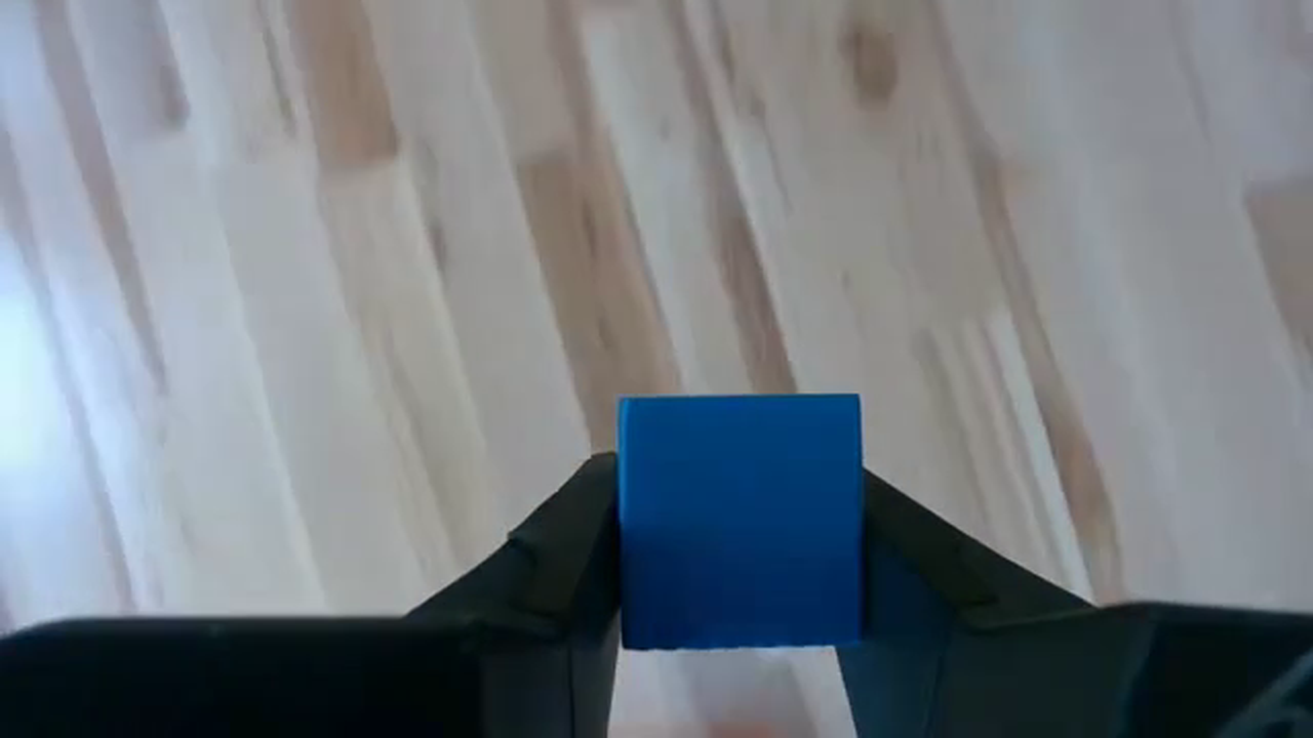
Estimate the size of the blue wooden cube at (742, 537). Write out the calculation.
Real span ≈ 3.1 cm
Opposite edges: (740, 397), (744, 647)
Span in the image = √((744 - 740)² + (647 - 397)²) = 250 px
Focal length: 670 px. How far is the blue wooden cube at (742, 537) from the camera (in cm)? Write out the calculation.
Distance = focal length · real span / span in the image = 670 · 3.1 / 250 = 8.3 cm
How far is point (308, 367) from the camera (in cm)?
29.2
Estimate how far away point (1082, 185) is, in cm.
26.0
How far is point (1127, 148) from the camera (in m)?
0.258
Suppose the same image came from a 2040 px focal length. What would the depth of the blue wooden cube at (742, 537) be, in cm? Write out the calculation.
Distance = focal length · real span / span in the image = 2040 · 3.1 / 250 = 25.3 cm
